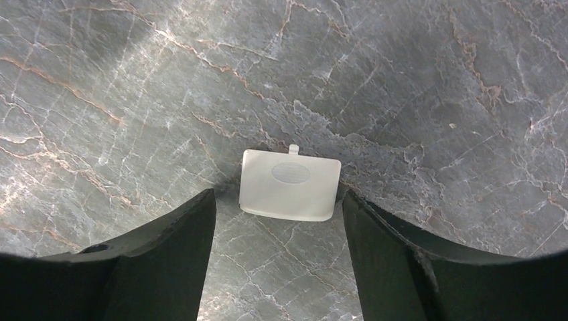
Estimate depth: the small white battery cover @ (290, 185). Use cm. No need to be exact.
15 cm
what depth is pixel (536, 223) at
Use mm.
156 mm
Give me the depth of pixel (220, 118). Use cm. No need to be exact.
14 cm
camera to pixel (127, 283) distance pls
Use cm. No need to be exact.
6 cm
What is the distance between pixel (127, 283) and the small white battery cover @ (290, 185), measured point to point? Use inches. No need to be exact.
4 in
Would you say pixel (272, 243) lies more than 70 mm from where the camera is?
yes
